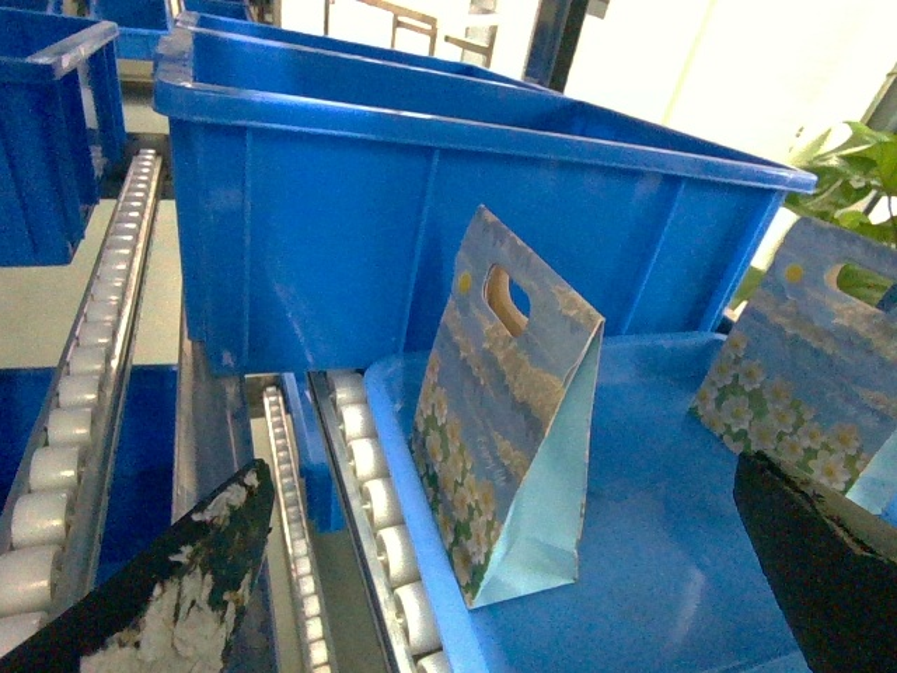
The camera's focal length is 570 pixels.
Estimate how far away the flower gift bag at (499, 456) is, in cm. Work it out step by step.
Actual size: about 16.5 cm
Edge pixels: (484, 605), (522, 242)
Size in the image = sqrt((522 - 484)^2 + (605 - 242)^2) = 365 px
Distance from the camera = focal length * actual size / size in the image = 570 * 16.5 / 365 = 25.8 cm
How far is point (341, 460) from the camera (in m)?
0.351
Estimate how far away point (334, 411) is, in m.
0.388
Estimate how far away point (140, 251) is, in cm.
58.6
